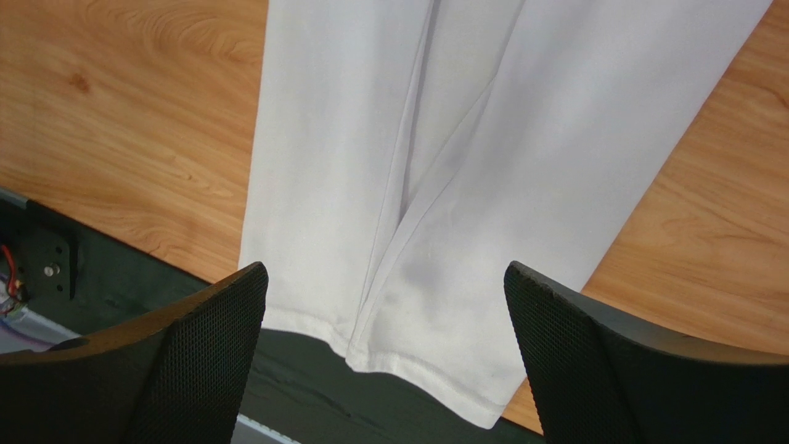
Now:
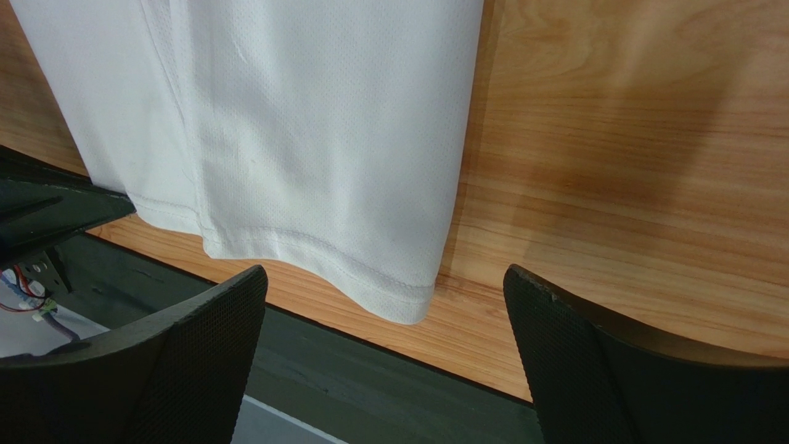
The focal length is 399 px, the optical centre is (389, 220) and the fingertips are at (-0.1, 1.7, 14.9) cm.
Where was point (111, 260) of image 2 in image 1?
[151, 277]
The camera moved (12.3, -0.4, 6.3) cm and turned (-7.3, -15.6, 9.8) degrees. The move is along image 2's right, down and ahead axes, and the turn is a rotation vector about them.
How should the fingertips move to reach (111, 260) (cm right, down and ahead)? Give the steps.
In image 1: (151, 277)
Lens distortion: small
Without the rotation = (151, 277) rotated by (7.3, 15.6, -9.8) degrees = (289, 249)
Disparity in x = 289 - 111 = 178 px
Pixels from centre = 289 - 389 = -100 px
Depth = (focal length * move right - pixels from centre * move ahead) / disparity = (399 * 12.3 - (-100) * 6.3) / 178 = (4907.7 - (-630)) / 178 = 5537.7 / 178 = 31.1 cm
Right of the camera ~ -22.0 cm
Down from the camera ~ 3.1 cm
Offset = (right, down, depth) - fingertips = (-22.0, 3.1, 31.1) - (-0.1, 1.7, 14.9) = (-21.9, 1.4, 16.2) cm
Between the fingers? no
